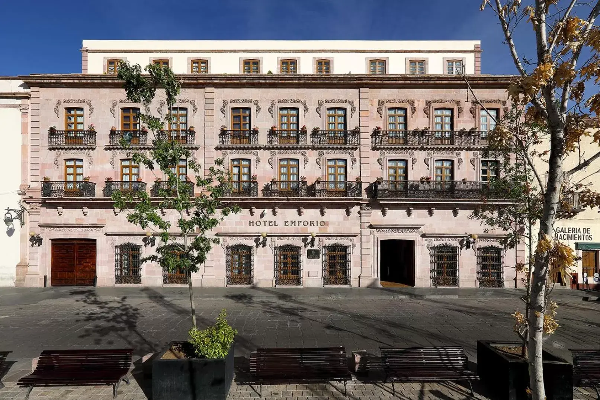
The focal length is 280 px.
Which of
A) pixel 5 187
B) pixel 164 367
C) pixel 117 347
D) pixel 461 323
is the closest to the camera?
pixel 164 367

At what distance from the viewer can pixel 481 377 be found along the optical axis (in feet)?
22.8

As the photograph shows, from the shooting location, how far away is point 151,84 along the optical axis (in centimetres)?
729

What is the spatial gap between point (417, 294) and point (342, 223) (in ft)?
19.2

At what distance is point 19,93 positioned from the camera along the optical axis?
17.6m

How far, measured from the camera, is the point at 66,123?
17953 millimetres

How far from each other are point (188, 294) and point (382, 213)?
12576 millimetres

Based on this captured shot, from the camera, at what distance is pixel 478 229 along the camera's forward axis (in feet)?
57.0

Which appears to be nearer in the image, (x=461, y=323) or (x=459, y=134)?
(x=461, y=323)

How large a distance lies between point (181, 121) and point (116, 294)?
36.4ft

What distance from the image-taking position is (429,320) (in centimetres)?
1174

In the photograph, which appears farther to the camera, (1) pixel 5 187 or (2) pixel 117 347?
(1) pixel 5 187

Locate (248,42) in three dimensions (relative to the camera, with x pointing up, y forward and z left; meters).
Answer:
(11.55, 20.28, 3.79)

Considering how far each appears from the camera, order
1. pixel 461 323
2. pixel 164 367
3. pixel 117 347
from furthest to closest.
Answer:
pixel 461 323
pixel 117 347
pixel 164 367

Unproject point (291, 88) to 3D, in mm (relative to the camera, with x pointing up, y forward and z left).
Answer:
(7304, 18188, 586)

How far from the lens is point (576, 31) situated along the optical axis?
4.07m

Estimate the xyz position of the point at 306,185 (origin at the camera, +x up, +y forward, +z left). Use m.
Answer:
(0.93, 17.67, -0.40)

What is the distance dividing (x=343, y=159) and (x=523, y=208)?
35.4 feet

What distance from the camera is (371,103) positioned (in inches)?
715

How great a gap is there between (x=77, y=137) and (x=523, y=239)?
29.1m

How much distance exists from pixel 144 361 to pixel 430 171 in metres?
17.5

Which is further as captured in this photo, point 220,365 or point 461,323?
point 461,323

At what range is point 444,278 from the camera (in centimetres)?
1752
